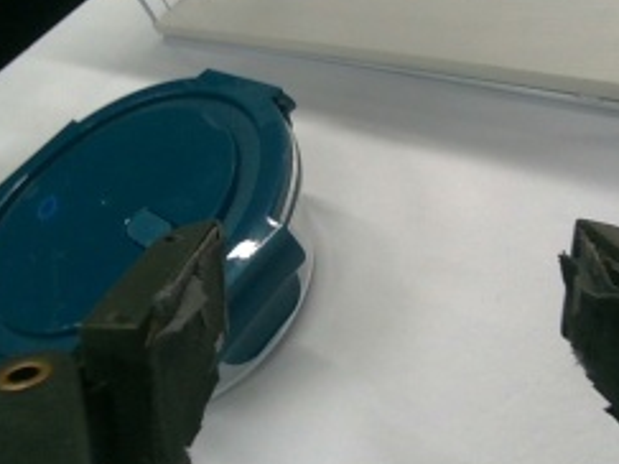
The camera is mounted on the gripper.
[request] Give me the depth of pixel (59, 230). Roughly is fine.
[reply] Roughly 22 cm.
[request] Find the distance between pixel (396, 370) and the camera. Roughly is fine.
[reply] Roughly 21 cm.
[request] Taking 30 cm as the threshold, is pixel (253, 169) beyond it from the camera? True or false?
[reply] False.
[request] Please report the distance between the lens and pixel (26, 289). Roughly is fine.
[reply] 20 cm, roughly.
